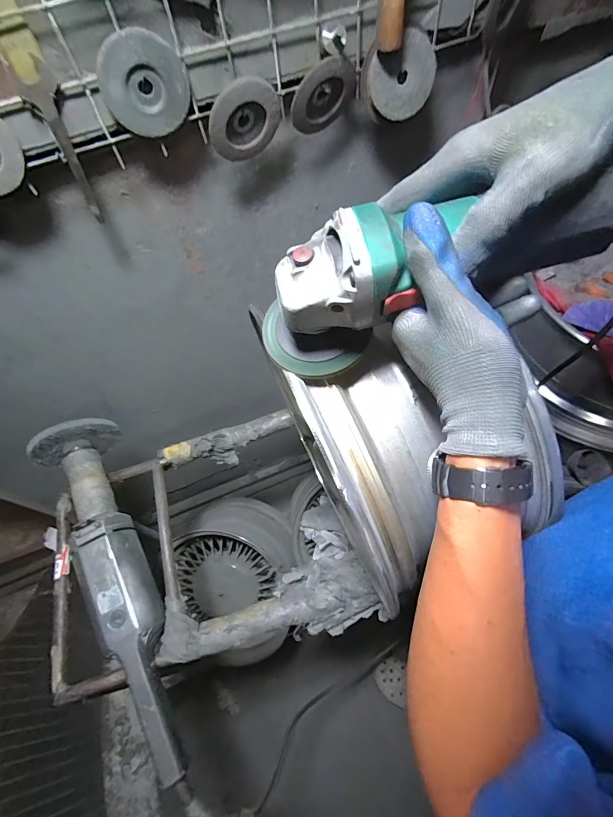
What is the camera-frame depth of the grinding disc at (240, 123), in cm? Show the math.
Opposite edges: (245, 76), (244, 160)
Actual size across the line of sight: about 10.7 cm
Apparent size = sqrt((245 - 244)^2 + (160 - 76)^2) = 84 px
Focal length: about 360 px
Distance from the camera = focal length * actual size / apparent size = 360 * 10.7 / 84 = 45.9 cm
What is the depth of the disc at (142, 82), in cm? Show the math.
Opposite edges: (141, 27), (142, 137)
Actual size across the line of sight: about 12.2 cm
Apparent size = sqrt((142 - 141)^2 + (137 - 27)^2) = 110 px
Distance from the camera = focal length * actual size / apparent size = 360 * 12.2 / 110 = 39.9 cm
